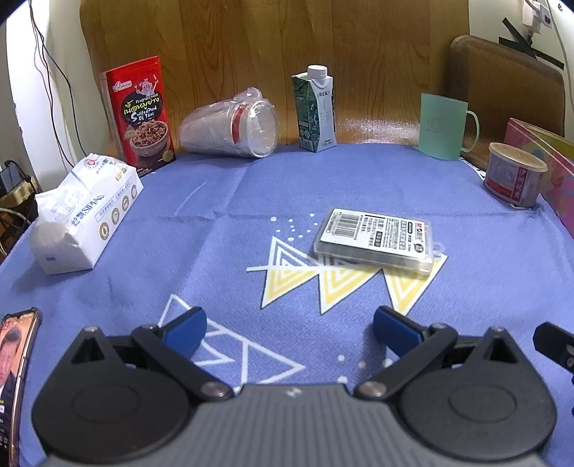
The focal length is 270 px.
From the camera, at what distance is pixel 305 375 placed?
0.124m

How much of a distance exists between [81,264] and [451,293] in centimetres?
30.3

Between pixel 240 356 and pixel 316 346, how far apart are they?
41mm

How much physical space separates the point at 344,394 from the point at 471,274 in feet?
0.524

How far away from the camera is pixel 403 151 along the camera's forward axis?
35.8cm

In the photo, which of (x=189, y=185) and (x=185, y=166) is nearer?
(x=189, y=185)

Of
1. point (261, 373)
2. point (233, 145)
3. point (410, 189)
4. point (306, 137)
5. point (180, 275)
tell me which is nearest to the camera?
point (261, 373)

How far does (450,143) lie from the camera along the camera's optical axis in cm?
33.4

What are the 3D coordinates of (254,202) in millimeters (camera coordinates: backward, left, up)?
(-257, 38, 42)

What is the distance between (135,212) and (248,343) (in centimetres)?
21.9

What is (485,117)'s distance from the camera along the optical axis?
35.8cm

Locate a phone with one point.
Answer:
(15, 377)

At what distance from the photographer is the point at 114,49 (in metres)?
0.321

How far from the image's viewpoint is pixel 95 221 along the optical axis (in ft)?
0.658

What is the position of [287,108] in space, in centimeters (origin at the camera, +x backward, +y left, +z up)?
(-42.1, 1.1, 23.7)

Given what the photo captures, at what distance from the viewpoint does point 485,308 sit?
0.139 metres

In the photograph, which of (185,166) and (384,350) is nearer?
(384,350)

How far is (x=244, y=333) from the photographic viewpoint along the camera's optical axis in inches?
5.75
